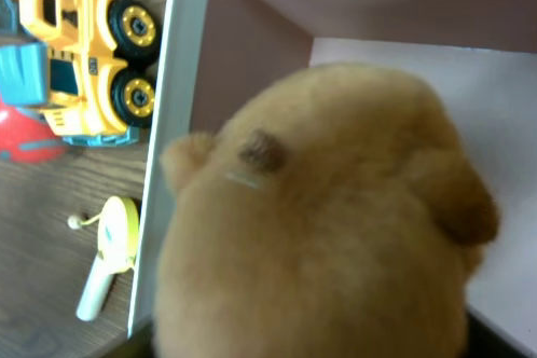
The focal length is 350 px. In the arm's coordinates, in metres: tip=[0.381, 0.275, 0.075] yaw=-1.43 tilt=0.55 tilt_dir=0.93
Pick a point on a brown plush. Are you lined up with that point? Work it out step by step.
Brown plush: at (332, 228)
Going straight down, the gripper lands at: (380, 237)
Offset right in the picture: about 0.015 m (as if seen from straight overhead; perspective puts the point's pixel left of the landing spot)
Offset up in the picture: about 0.026 m
Picture right, in the arm's axes = (cos(yaw), sin(yaw)) = (cos(-1.43), sin(-1.43)) = (0.140, -0.990)
Picture up, in the arm's axes = (-sin(yaw), cos(yaw)) = (0.990, 0.140)
Move = offset right * picture right + offset up * picture up = 0.015 * (0.140, -0.990) + 0.026 * (0.990, 0.140) = (0.028, -0.011) m
Goal = tip + move = (0.381, 0.275) + (0.028, -0.011) = (0.409, 0.264) m
Length of the move = sqrt(0.028^2 + (-0.011)^2) = 0.030 m
Lined up (within 0.02 m)? 0.030 >= 0.02, so no
